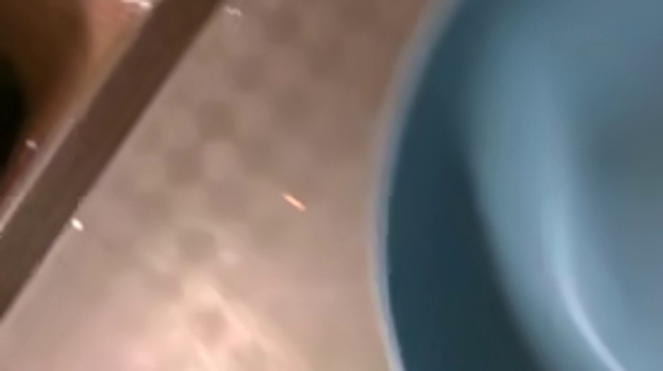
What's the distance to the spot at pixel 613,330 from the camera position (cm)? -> 21.4
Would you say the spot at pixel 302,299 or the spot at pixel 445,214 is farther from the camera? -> spot at pixel 302,299
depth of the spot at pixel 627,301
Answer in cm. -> 21.3
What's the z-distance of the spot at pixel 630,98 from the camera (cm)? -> 21.1
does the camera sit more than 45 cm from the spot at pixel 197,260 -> no
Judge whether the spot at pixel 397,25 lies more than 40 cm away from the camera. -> no
